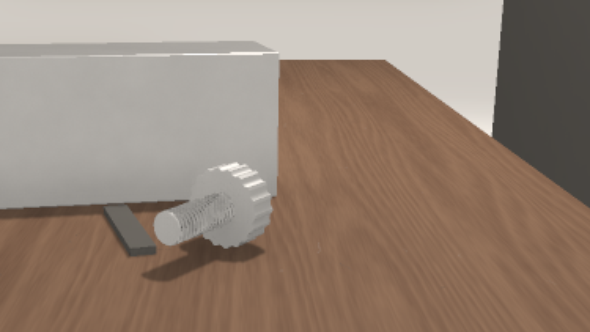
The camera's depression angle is 13 deg.
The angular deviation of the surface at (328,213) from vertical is 90 deg.
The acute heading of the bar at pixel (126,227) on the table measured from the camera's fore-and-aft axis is 21 deg.
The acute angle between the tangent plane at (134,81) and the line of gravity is 0 deg.
